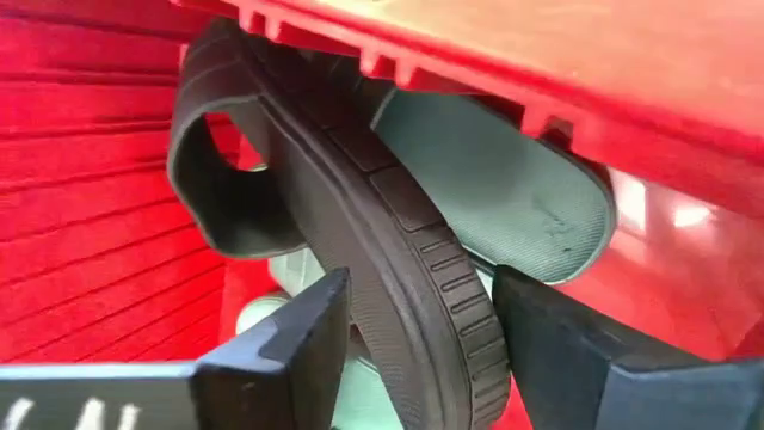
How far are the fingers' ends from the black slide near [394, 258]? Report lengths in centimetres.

2.1 cm

